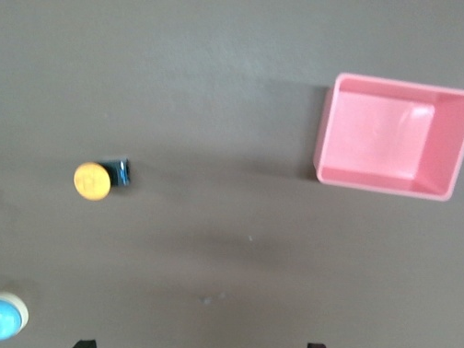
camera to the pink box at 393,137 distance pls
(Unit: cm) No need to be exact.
approximately 43 centimetres
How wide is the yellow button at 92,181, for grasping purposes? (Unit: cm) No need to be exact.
approximately 4 centimetres
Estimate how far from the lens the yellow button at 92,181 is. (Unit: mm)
approximately 379 millimetres
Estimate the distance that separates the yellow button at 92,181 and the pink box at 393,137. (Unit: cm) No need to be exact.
approximately 35 centimetres
